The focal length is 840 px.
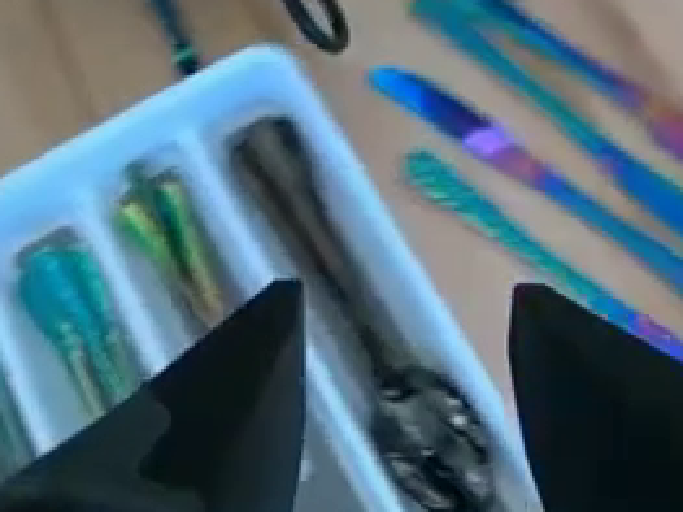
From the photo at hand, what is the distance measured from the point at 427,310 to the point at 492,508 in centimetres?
9.2

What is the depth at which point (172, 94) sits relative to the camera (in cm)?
38.6

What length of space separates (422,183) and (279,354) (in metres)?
0.348

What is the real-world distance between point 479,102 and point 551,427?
0.358m

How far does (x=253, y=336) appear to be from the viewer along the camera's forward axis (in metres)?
0.087

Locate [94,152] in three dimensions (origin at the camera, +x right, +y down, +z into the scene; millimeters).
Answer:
(-116, -49, 391)

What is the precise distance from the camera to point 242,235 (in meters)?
0.409

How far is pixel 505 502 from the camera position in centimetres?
38.5

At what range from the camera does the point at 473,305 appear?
0.418m

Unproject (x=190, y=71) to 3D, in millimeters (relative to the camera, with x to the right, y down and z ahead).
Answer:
(-79, -97, 436)

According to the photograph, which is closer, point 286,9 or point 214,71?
point 214,71

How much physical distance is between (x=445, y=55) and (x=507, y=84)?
36mm

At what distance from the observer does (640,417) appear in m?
0.073

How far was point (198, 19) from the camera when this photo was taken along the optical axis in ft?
1.449

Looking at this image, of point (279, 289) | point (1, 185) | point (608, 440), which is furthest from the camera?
point (1, 185)

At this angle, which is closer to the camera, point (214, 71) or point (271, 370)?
point (271, 370)

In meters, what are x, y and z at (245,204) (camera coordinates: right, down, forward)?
(-0.048, -0.026, 0.416)

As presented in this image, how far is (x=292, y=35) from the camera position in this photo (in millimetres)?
440

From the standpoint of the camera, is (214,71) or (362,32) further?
(362,32)

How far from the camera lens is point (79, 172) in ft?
1.311

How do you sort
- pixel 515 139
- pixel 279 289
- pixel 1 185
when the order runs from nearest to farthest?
pixel 279 289 < pixel 1 185 < pixel 515 139

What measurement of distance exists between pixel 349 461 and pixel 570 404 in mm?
319

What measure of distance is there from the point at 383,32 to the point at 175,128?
0.399 ft
